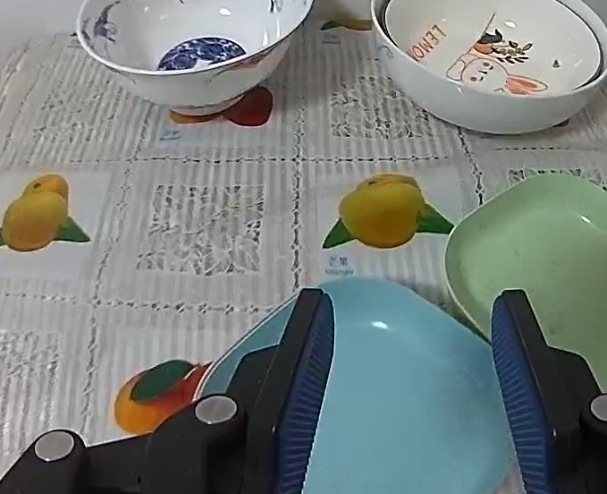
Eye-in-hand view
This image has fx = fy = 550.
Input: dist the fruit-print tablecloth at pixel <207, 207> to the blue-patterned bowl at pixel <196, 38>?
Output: 17 cm
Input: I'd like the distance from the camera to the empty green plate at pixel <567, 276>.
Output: 32 cm
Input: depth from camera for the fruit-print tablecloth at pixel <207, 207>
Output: 37 cm
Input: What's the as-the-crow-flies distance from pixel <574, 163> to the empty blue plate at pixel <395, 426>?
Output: 24 cm
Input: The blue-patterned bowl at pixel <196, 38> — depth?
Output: 44 cm
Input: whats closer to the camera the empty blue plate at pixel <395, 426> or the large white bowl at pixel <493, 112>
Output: the empty blue plate
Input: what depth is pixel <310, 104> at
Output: 42 cm
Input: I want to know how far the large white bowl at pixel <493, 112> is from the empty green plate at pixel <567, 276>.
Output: 12 cm
